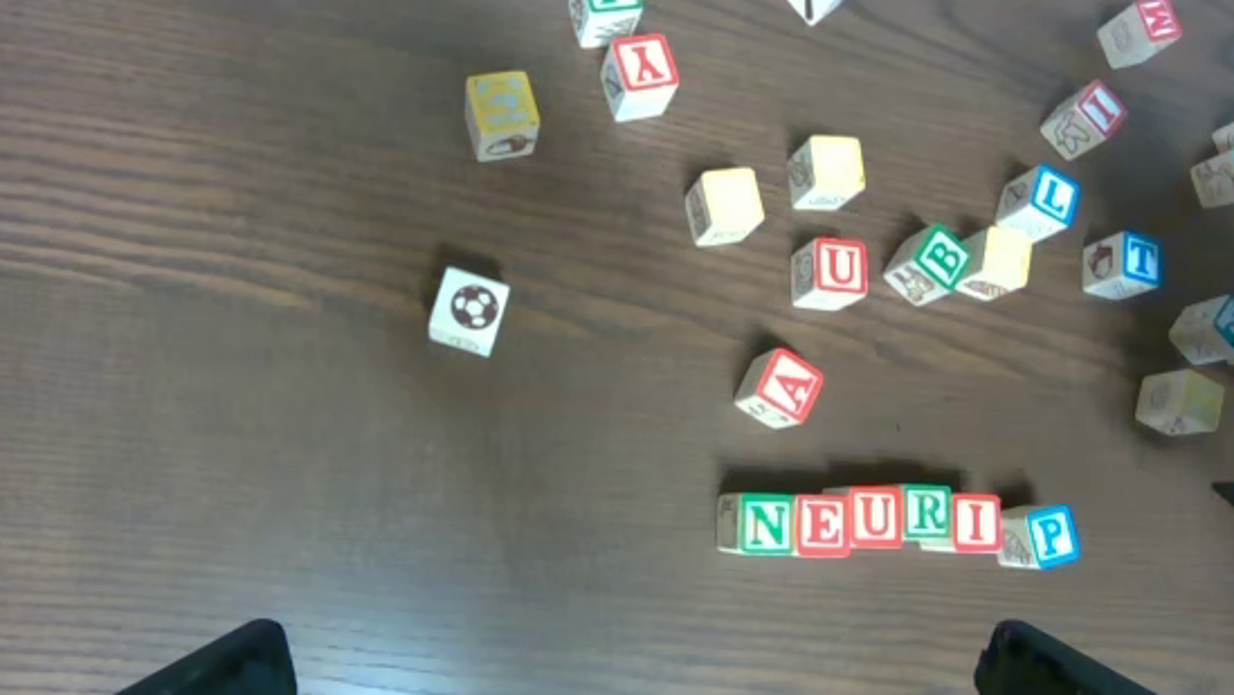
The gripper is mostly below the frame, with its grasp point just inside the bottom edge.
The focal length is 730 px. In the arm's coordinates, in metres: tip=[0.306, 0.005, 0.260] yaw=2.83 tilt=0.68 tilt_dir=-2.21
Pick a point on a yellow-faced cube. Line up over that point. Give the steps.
Yellow-faced cube: pixel (722, 201)
Where the gripper would land: (483, 572)
Gap right in the image ≈ 0.109 m
Gap up in the image ≈ 0.189 m
Image right, in the arm's axes = (cos(yaw), sin(yaw)) = (cos(2.83), sin(2.83)) = (-0.952, 0.307)
Image up, in the arm's axes = (-sin(yaw), cos(yaw)) = (-0.307, -0.952)
Move = gap right × image right + gap up × image up = 0.109 × (-0.952, 0.307) + 0.189 × (-0.307, -0.952) = (-0.162, -0.146) m
Goal = tip + move = (0.306, 0.005) + (-0.162, -0.146) = (0.144, -0.141) m
Length of the move = √((-0.162)² + (-0.146)²) = 0.218 m
Lined up before moving (within 0.02 m)? 0.218 ≥ 0.02, so no
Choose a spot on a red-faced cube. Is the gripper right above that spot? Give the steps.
Red-faced cube: pixel (832, 259)
Where the gripper would land: (483, 572)
Gap right in the image ≈ 0.172 m
Gap up in the image ≈ 0.165 m
Image right, in the arm's axes = (cos(yaw), sin(yaw)) = (cos(2.83), sin(2.83)) = (-0.952, 0.307)
Image up, in the arm's axes = (-sin(yaw), cos(yaw)) = (-0.307, -0.952)
Move = gap right × image right + gap up × image up = 0.172 × (-0.952, 0.307) + 0.165 × (-0.307, -0.952) = (-0.214, -0.104) m
Goal = tip + move = (0.306, 0.005) + (-0.214, -0.104) = (0.092, -0.099) m
Length of the move = √((-0.214)² + (-0.104)²) = 0.238 m
Lined up (within 0.02 m)? 0.238 ≥ 0.02, so no
